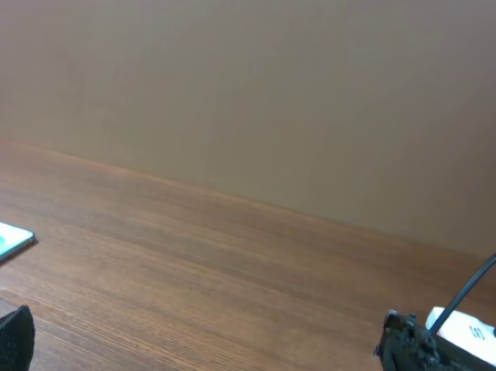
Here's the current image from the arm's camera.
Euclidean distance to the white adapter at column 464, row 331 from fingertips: 32 centimeters.
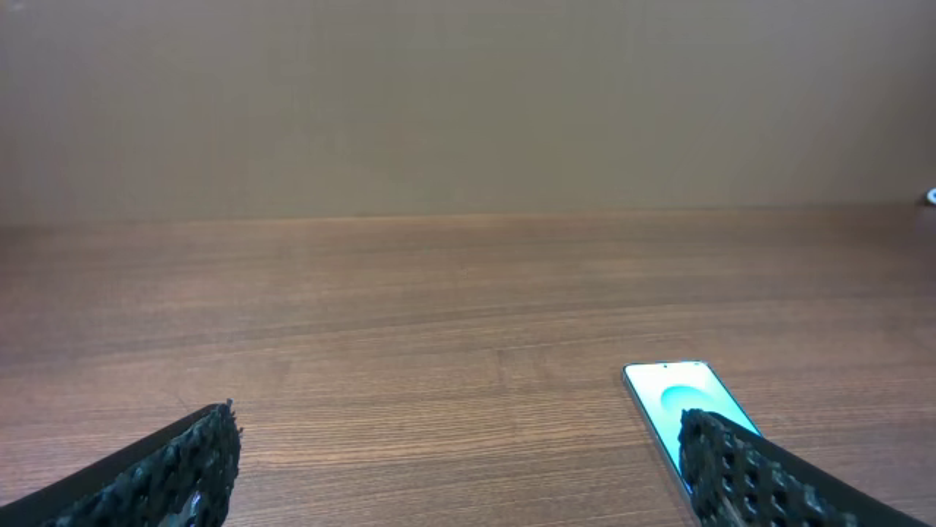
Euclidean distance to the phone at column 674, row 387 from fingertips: 30 centimeters.
